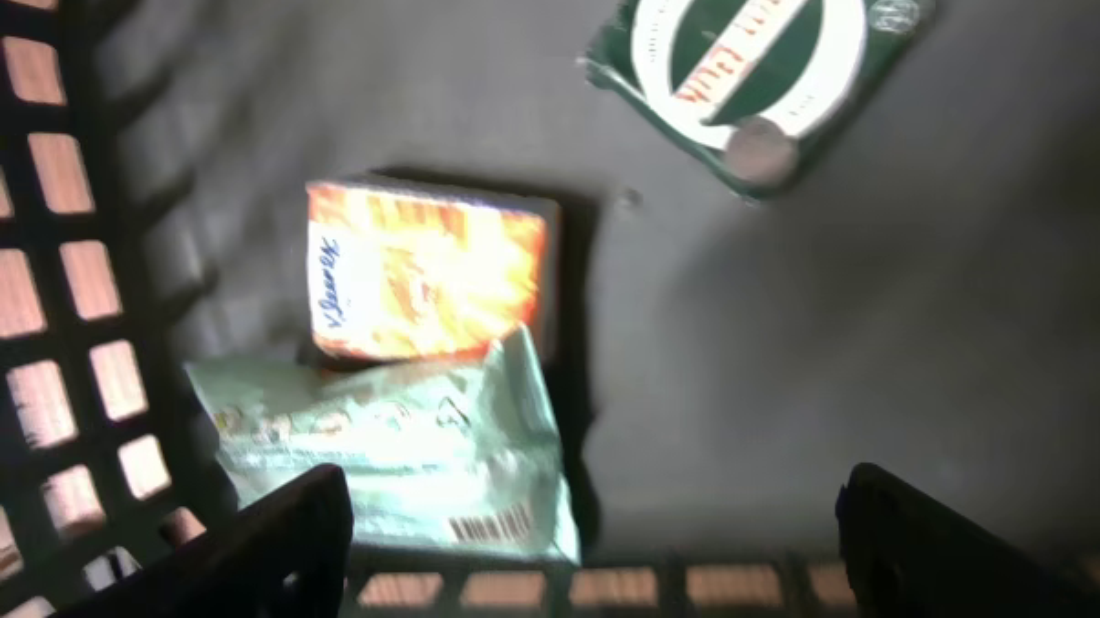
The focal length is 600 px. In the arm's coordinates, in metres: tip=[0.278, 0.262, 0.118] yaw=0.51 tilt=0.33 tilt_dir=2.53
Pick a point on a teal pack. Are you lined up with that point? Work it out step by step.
Teal pack: pixel (435, 428)
Spot straight below the gripper: (631, 346)
Offset right in the image ~ -0.053 m
Offset up in the image ~ -0.019 m
Image right, in the arm's axes = (cos(yaw), sin(yaw)) = (cos(0.51), sin(0.51)) = (0.873, 0.488)
Image up, in the arm's axes = (-sin(yaw), cos(yaw)) = (-0.488, 0.873)
Move = offset right * image right + offset up * image up = -0.053 * (0.873, 0.488) + (-0.019) * (-0.488, 0.873) = (-0.037, -0.042) m
Goal = tip + move = (0.278, 0.262) + (-0.037, -0.042) = (0.241, 0.220) m
Length of the move = sqrt((-0.037)**2 + (-0.042)**2) = 0.056 m
Lined up (within 0.02 m)? 0.056 >= 0.02, so no
